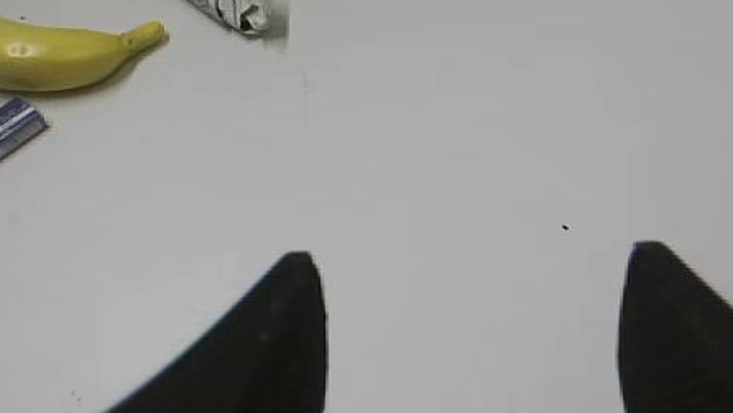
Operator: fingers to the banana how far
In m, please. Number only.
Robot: 0.372
